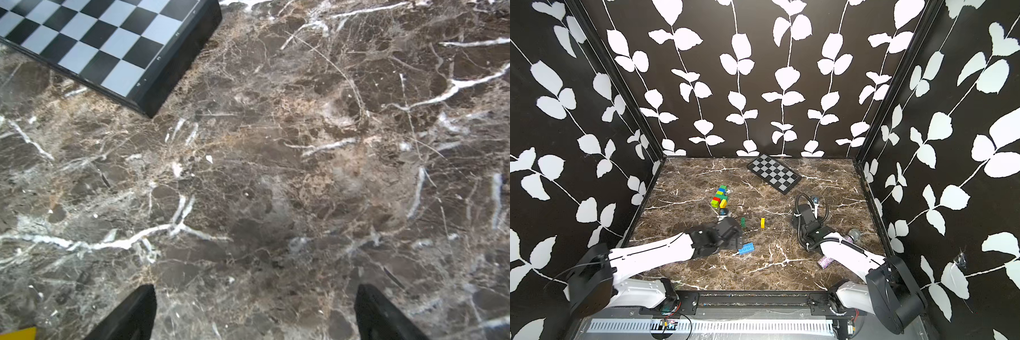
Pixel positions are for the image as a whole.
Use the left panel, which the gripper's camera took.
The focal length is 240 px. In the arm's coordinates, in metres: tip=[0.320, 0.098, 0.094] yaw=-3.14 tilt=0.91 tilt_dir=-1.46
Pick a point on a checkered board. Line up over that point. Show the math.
Checkered board: pixel (96, 25)
Going straight down, the gripper lands at: (270, 287)
Offset right in the image ≈ -0.182 m
Offset up in the image ≈ 0.238 m
Image right, in the arm's axes = (cos(yaw), sin(yaw)) = (cos(-3.14), sin(-3.14)) = (-1.000, -0.002)
Image up, in the arm's axes = (-sin(yaw), cos(yaw)) = (0.002, -1.000)
Move = offset right × image right + offset up × image up = -0.182 × (-1.000, -0.002) + 0.238 × (0.002, -1.000) = (0.182, -0.238) m
New position = tip + move = (0.320, 0.098) + (0.182, -0.238) = (0.502, -0.140) m
Distance to move = √(0.182² + (-0.238)²) = 0.300 m
Lined up before the move (within 0.02 m)? 0.300 ≥ 0.02, so no
